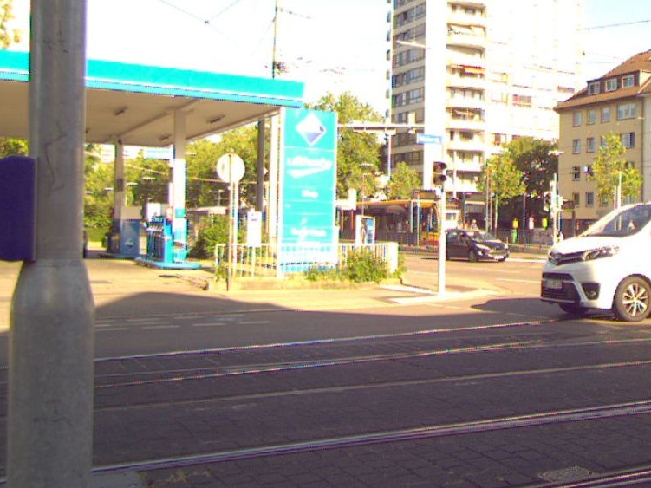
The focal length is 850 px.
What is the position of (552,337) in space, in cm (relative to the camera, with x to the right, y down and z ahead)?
(276, 110, 1016)

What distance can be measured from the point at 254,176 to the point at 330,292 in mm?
17742

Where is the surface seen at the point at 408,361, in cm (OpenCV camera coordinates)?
(81, 109, 825)

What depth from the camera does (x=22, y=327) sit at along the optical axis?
470 inches

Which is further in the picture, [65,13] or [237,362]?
[237,362]

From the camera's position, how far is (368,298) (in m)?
16.5

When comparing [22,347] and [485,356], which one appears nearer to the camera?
[485,356]

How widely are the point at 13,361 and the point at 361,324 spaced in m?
4.52

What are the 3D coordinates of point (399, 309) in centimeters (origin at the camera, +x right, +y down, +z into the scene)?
(121, 103, 1377)

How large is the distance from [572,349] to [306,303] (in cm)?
713

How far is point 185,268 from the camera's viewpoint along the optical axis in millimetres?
23557

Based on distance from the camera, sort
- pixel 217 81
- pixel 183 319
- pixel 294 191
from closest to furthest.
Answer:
1. pixel 183 319
2. pixel 294 191
3. pixel 217 81

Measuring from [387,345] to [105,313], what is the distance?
6.17m

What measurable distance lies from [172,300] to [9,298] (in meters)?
2.71

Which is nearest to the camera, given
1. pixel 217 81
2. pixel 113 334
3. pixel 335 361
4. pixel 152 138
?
pixel 335 361

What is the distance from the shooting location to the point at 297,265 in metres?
19.0

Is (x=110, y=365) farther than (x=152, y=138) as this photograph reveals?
No

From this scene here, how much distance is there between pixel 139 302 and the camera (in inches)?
600

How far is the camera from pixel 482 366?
8.11 metres

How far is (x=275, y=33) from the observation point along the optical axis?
1289 inches

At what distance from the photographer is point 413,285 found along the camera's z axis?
18989 mm

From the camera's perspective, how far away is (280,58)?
32.8 m

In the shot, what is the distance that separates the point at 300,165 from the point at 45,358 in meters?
11.9
